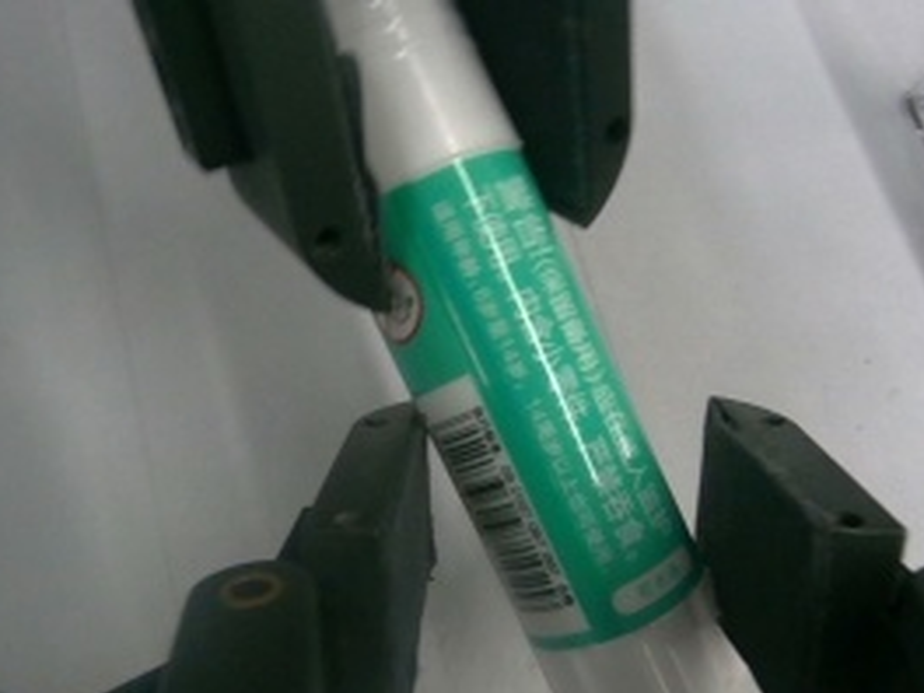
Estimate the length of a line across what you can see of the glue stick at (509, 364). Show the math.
Physical size ≈ 2.3 cm
Opposite edges: (419, 405), (598, 325)
Size in the image = √((598 − 419)² + (405 − 325)²) = 196 px
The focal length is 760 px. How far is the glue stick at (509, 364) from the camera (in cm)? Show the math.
Distance = focal length × physical size / size in the image = 760 × 2.3 / 196 = 8.9 cm
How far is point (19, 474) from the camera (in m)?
0.117
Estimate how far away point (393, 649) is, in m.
0.072
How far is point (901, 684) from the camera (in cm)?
6.6
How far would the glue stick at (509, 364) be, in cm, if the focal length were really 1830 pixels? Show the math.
Distance = focal length × physical size / size in the image = 1830 × 2.3 / 196 = 21.5 cm
